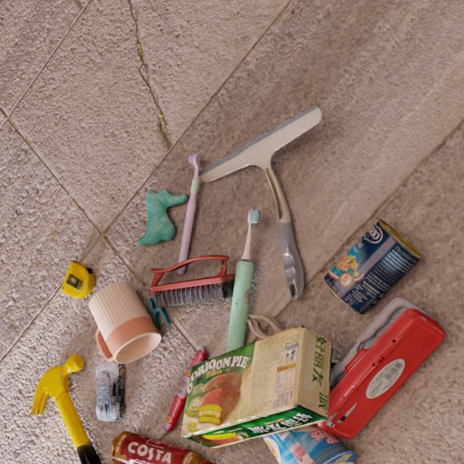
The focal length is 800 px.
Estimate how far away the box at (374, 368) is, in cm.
105.4
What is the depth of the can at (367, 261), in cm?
106.4
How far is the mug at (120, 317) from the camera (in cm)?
128.3
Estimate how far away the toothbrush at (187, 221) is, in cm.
125.1
